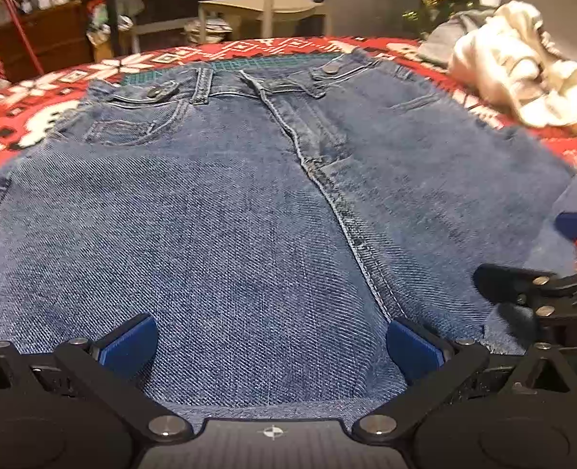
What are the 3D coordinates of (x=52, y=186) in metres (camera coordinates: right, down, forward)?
(-0.159, -0.033, 0.202)

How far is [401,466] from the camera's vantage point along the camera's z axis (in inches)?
1.96

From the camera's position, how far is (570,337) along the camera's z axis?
11.0 centimetres

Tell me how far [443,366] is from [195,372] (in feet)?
0.32

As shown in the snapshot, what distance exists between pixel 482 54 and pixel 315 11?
0.93 m

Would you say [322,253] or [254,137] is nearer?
[322,253]

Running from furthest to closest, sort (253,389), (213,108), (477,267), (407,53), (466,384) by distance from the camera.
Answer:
1. (407,53)
2. (213,108)
3. (477,267)
4. (253,389)
5. (466,384)

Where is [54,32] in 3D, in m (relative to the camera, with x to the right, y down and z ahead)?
(-1.058, -0.933, 1.180)

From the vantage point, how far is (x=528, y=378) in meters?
0.07

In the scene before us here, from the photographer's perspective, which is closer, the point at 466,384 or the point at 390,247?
the point at 466,384

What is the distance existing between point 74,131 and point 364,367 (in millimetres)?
275

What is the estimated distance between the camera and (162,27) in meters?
1.54

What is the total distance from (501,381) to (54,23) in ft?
6.04

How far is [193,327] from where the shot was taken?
0.495 feet

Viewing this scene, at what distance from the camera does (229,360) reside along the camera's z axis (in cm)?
14.1

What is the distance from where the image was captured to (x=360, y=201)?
205mm

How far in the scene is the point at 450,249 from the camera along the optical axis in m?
0.19

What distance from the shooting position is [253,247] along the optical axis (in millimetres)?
183

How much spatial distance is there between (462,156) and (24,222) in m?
0.32

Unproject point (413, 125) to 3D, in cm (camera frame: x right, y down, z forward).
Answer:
(10.8, -9.3, 28.5)

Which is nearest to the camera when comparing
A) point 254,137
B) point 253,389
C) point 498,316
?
point 253,389

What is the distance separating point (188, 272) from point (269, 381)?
2.69 inches

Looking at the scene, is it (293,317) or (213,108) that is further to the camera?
(213,108)
